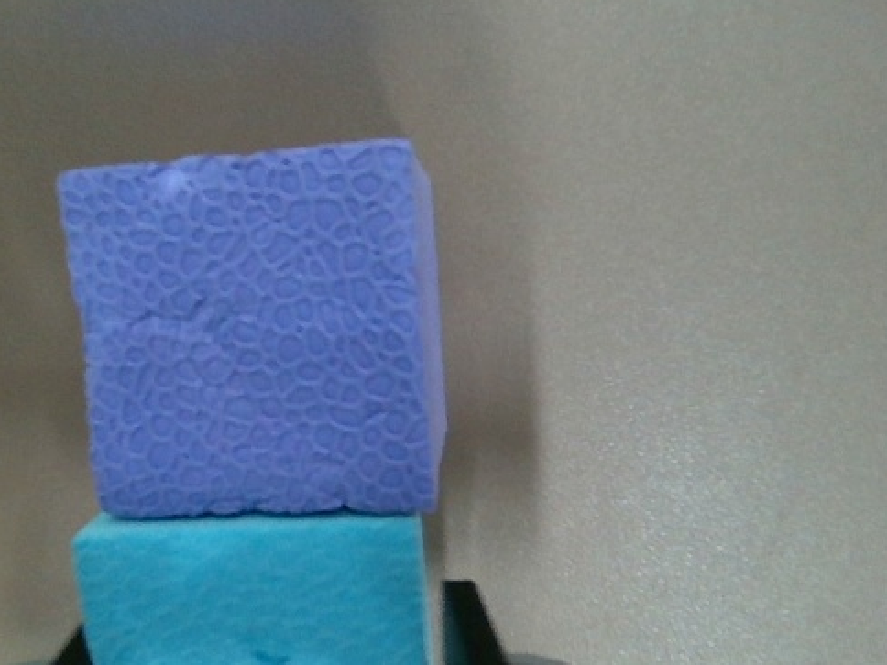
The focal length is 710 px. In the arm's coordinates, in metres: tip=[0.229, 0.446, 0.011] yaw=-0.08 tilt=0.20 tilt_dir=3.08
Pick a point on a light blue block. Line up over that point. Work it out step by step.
Light blue block: at (259, 653)
Where the gripper would land: (293, 607)
Error right in the picture ≈ 0.007 m, after correcting for the viewing angle (in raw pixels, the point is left of the landing spot)
Error up in the picture ≈ 0.018 m, after correcting for the viewing angle (in raw pixels, the point is below the landing spot)
Picture right, in the arm's axes = (cos(yaw), sin(yaw)) = (cos(-0.08), sin(-0.08)) = (0.997, -0.080)
Picture up, in the arm's axes = (-sin(yaw), cos(yaw)) = (0.080, 0.997)
Move = error right · picture right + error up · picture up = 0.007 · (0.997, -0.080) + 0.018 · (0.080, 0.997) = (0.008, 0.017) m
Goal = tip + move = (0.229, 0.446) + (0.008, 0.017) = (0.237, 0.463) m
Length of the move = √(0.008² + 0.017²) = 0.019 m
Lined up already (within 0.02 m)? 0.019 < 0.02, so yes
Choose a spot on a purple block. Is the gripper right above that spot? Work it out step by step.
Purple block: at (255, 292)
Where the gripper would land: (293, 607)
Error right in the picture ≈ 0.008 m, after correcting for the viewing angle (in raw pixels, the point is left of the landing spot)
Error up in the picture ≈ 0.075 m
Picture right, in the arm's axes = (cos(yaw), sin(yaw)) = (cos(-0.08), sin(-0.08)) = (0.997, -0.080)
Picture up, in the arm's axes = (-sin(yaw), cos(yaw)) = (0.080, 0.997)
Move = error right · picture right + error up · picture up = 0.008 · (0.997, -0.080) + 0.075 · (0.080, 0.997) = (0.014, 0.074) m
Goal = tip + move = (0.229, 0.446) + (0.014, 0.074) = (0.243, 0.520) m
Length of the move = √(0.014² + 0.074²) = 0.075 m
Lined up (within 0.02 m)? 0.075 ≥ 0.02, so no
